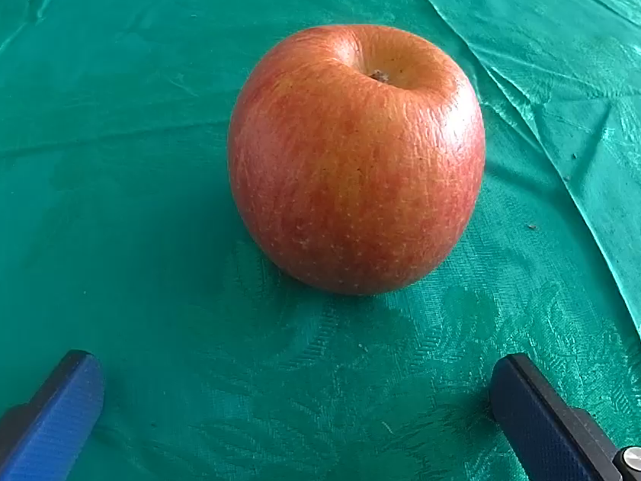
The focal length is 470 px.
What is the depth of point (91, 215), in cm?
14.5
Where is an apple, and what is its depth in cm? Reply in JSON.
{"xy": [357, 158], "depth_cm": 8.9}
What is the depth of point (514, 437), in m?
0.092
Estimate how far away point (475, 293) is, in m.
0.126
